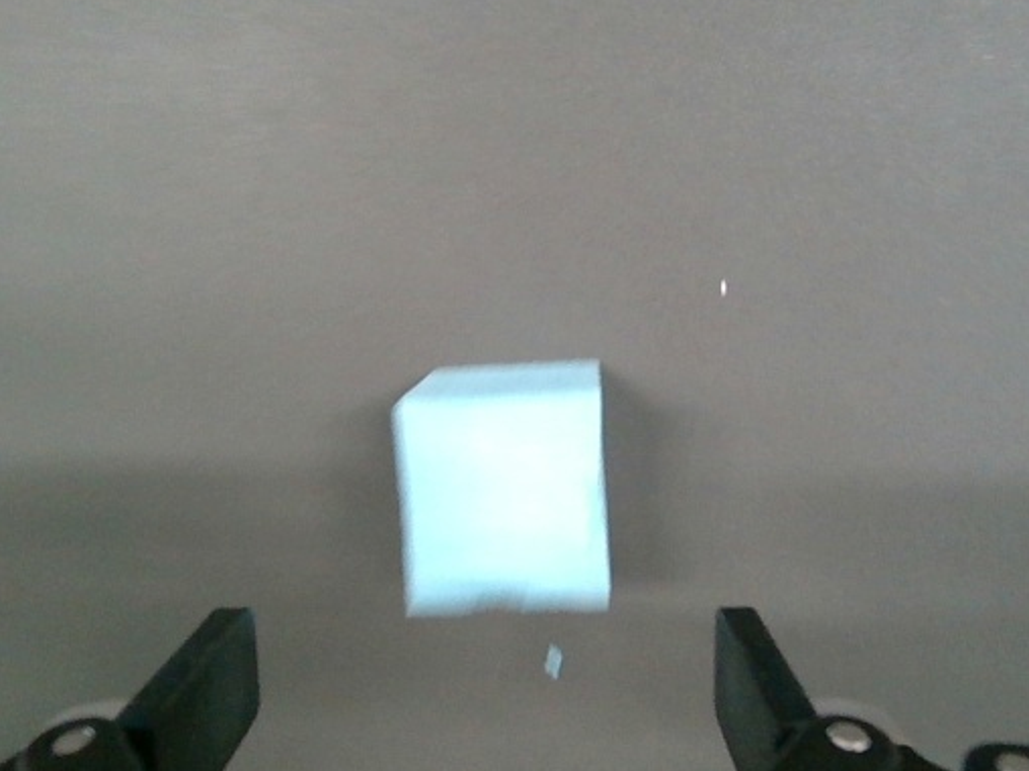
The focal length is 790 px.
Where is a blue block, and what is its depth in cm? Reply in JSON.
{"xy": [497, 442], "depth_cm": 20.6}
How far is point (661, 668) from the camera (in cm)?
27.8
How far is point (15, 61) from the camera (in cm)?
26.3
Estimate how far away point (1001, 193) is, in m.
0.25
